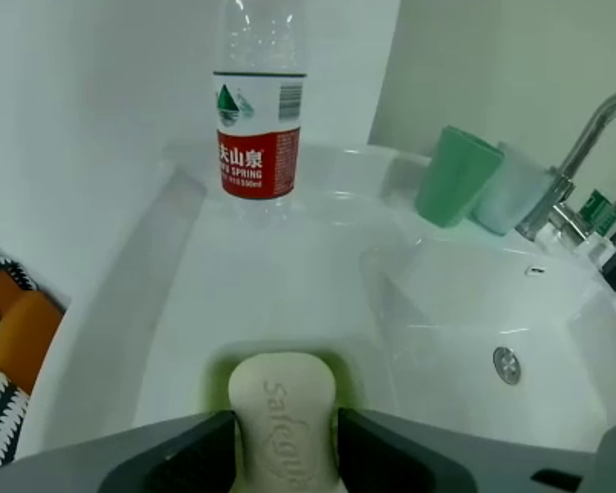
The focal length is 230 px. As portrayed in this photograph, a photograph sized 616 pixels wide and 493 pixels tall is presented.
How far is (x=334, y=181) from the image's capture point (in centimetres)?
30.9

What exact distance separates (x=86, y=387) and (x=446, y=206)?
1.240ft

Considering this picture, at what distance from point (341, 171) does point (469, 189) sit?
14.9 cm

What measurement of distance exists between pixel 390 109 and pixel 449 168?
9.69 inches

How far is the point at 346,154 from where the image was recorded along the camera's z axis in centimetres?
28.9

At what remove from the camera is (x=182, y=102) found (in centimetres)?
23.2

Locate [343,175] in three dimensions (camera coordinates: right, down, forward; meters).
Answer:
(0.045, -0.092, 0.303)

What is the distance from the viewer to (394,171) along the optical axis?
0.297 m

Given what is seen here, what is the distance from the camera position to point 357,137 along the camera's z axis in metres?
0.278

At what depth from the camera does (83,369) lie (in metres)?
0.118

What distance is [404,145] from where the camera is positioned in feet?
1.457

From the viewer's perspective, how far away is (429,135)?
1.419 feet

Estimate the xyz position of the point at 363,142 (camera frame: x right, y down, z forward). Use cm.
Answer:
(6.7, -13.0, 28.3)

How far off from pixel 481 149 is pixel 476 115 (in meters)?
0.339

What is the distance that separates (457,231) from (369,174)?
0.127m

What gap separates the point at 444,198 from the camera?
0.780 feet

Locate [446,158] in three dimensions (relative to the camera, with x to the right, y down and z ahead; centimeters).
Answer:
(13.6, -9.2, 21.8)
